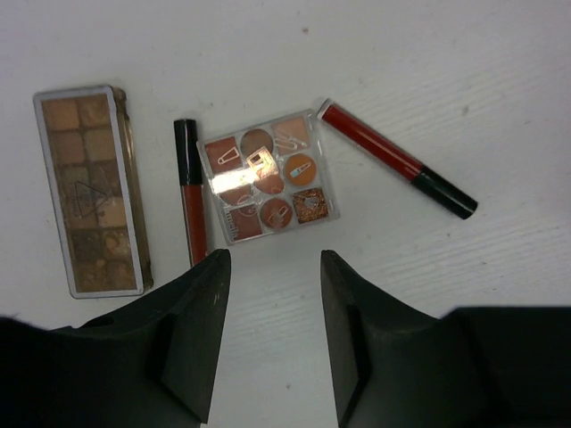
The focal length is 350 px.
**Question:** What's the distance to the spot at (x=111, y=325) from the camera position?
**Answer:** 6.8cm

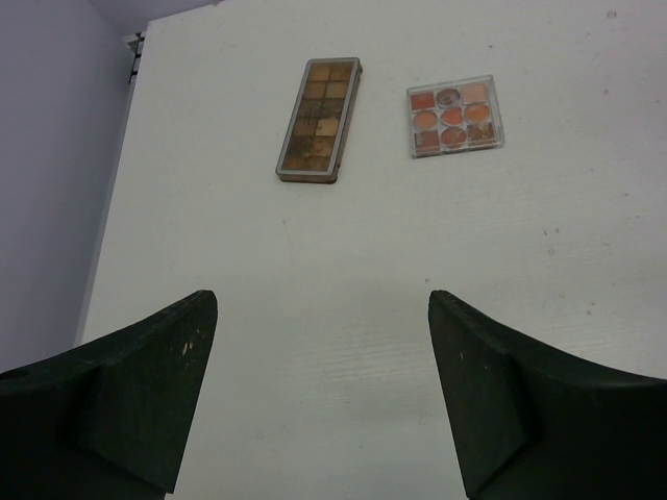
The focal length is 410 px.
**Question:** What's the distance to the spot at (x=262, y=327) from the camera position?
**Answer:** 29.9cm

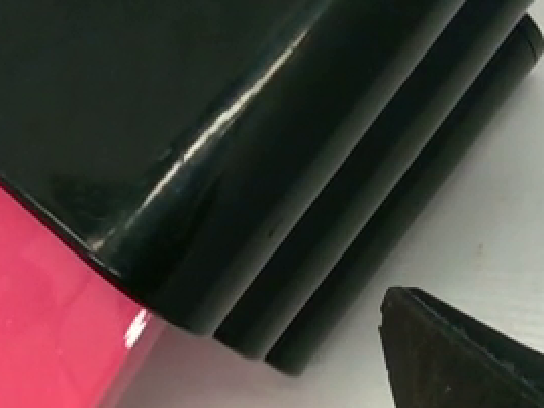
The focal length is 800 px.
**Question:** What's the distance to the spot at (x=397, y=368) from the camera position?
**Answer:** 14.4cm

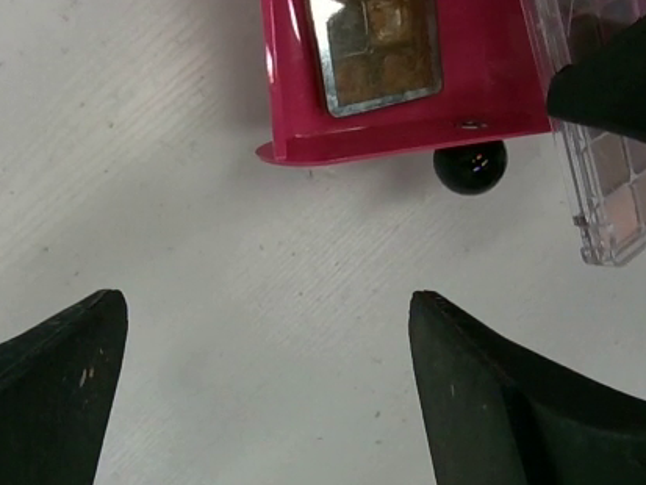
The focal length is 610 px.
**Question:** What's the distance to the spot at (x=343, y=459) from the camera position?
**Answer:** 33.0cm

